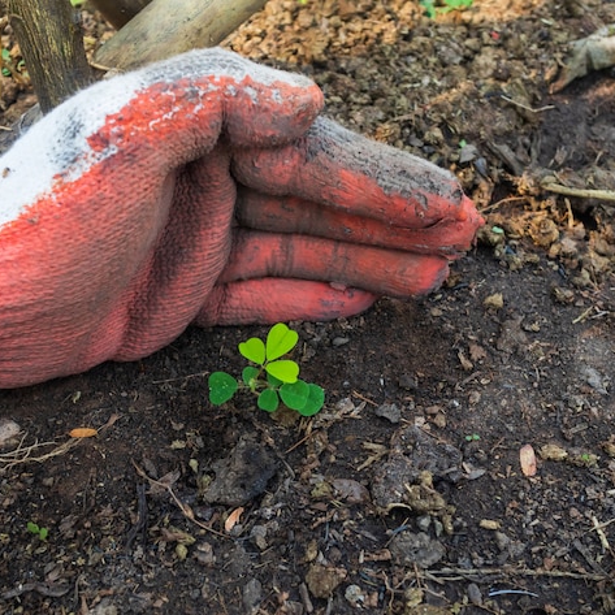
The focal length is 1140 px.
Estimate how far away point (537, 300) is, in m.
0.45
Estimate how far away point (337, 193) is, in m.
0.39
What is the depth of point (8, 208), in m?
0.35
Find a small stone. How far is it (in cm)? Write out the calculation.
Pixel: (416, 550)
Endpoints: (389, 546), (445, 553)
Size in pixels = √((445 − 389)² + (553 − 546)²) = 56 px
Actual size ≈ 1.8 cm
Depth = focal length × actual size ÷ size in pixels = 1140 × 1.8 ÷ 56 = 36.6 cm
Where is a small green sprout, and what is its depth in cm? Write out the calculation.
Pixel: (269, 376)
Endpoints: (213, 372), (323, 389)
Size in pixels = √((323 − 213)² + (389 − 372)²) = 111 px
Actual size ≈ 3.8 cm
Depth = focal length × actual size ÷ size in pixels = 1140 × 3.8 ÷ 111 = 39.0 cm
